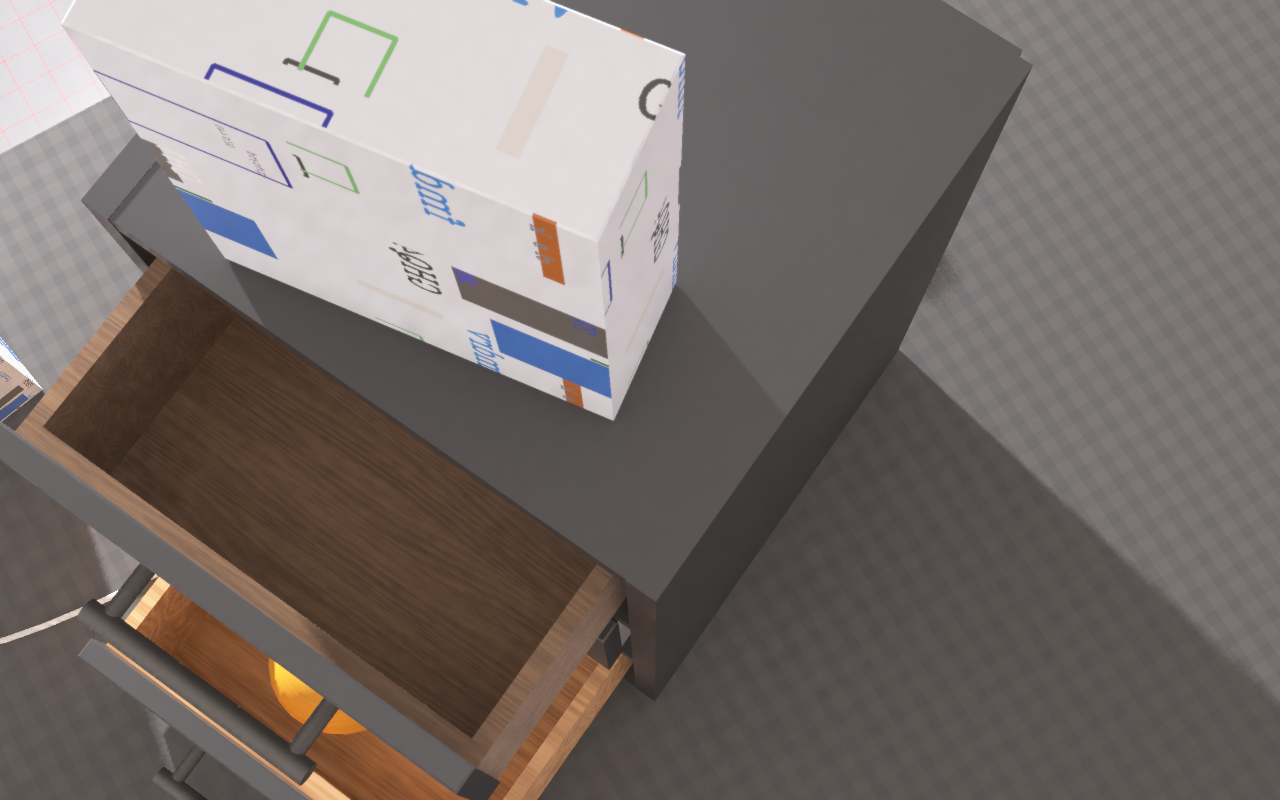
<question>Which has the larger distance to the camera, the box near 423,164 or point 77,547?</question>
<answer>point 77,547</answer>
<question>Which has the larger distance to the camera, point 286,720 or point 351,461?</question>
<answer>point 286,720</answer>
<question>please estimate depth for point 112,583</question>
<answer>approx. 107.9 centimeters</answer>
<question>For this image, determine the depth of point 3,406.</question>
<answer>approx. 109.1 centimeters</answer>
